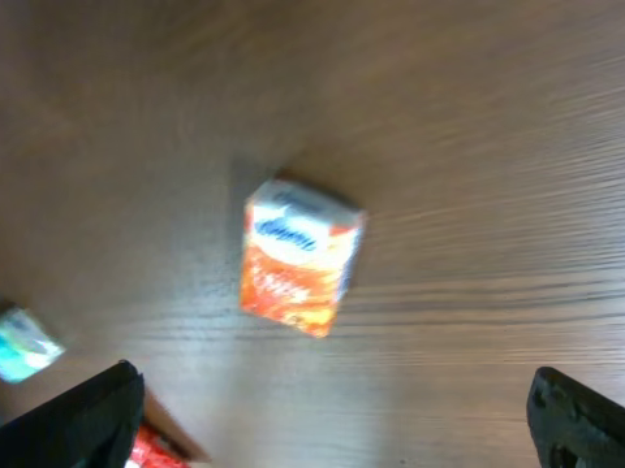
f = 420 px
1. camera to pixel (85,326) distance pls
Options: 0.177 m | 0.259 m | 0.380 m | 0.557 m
0.380 m
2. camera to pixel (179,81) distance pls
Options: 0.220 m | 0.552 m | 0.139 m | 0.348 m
0.220 m
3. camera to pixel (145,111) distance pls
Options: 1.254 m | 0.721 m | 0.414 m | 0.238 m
0.238 m
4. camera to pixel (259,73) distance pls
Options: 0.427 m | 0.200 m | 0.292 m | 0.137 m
0.200 m
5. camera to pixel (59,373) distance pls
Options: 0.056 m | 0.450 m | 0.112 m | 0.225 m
0.450 m
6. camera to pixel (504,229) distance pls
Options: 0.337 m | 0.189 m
0.189 m
